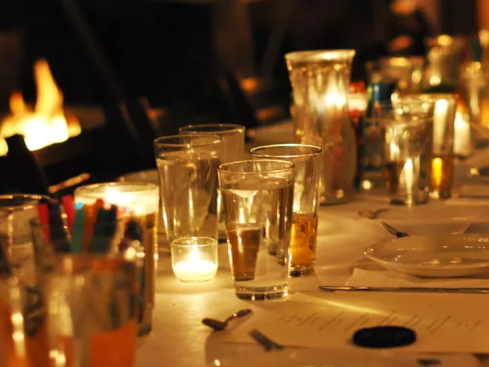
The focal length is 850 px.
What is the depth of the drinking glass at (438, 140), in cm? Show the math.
Edges: (430, 94), (430, 197)
Physical size ≈ 21.4 cm
Apparent size = 197 - 94 = 103 px
Distance from the camera = focal length * physical size / apparent size = 850 * 21.4 / 103 = 176.6 cm
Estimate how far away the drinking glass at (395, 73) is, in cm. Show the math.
Edges: (367, 74), (422, 75)
Physical size ≈ 15.9 cm
Apparent size = sqrt((422 - 367)^2 + (75 - 74)^2) = 55 px
Distance from the camera = focal length * physical size / apparent size = 850 * 15.9 / 55 = 245.7 cm
